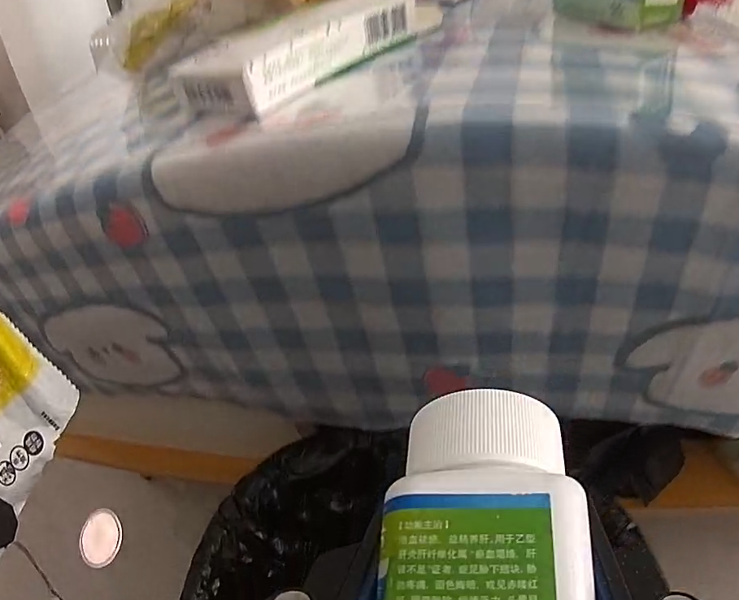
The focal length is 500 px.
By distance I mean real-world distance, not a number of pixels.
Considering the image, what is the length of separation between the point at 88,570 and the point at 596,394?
72.4 centimetres

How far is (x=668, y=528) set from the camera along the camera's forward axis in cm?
42.8

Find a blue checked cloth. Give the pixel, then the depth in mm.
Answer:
(560, 200), 143 mm

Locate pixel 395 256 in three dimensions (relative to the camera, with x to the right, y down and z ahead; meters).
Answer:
(0.009, -0.015, 0.175)

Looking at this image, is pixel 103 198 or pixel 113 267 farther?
pixel 113 267

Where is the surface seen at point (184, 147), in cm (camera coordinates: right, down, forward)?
(-7.1, -5.8, 17.3)

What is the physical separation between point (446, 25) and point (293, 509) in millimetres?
293

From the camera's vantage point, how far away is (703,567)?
1.267 feet

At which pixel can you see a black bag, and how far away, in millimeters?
[284,509], 297 millimeters

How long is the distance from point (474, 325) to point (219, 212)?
4.18 inches

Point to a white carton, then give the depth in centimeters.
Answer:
(308, 58), 17.4 centimeters

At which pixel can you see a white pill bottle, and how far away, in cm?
[484,574], 7.2 cm

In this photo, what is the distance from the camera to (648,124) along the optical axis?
4.80 inches

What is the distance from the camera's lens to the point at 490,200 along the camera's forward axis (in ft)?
0.489

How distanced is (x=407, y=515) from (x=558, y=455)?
0.120 feet

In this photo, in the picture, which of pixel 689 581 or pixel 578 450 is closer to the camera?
pixel 578 450

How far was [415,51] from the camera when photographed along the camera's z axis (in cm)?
19.5

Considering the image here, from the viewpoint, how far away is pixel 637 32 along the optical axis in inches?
7.35

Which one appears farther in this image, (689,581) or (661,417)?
(689,581)

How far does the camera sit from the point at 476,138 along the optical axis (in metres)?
0.138

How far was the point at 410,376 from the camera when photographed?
22.3 centimetres
